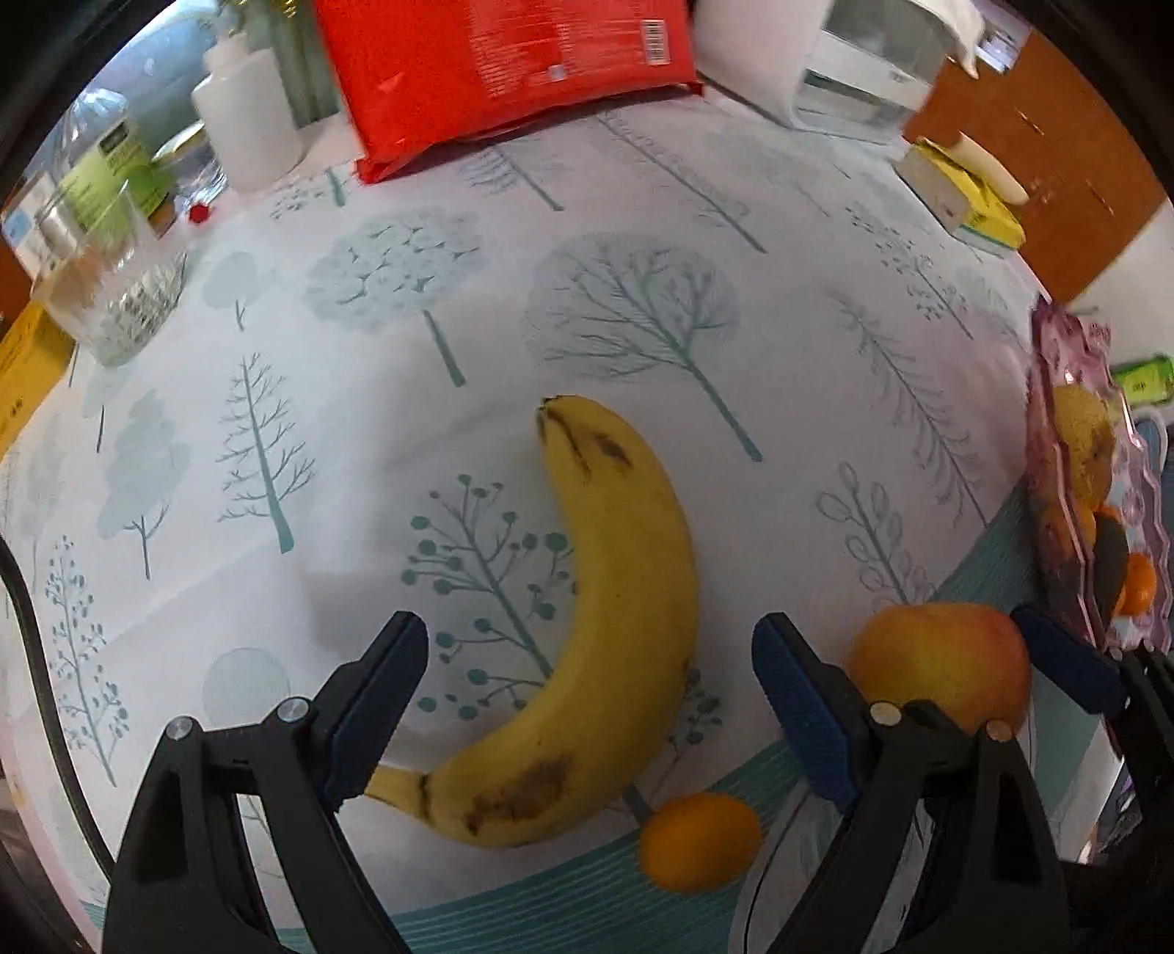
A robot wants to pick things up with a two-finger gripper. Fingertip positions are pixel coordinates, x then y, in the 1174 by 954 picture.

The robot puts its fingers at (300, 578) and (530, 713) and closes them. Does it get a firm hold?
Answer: No

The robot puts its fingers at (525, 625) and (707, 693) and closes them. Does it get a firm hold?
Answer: Yes

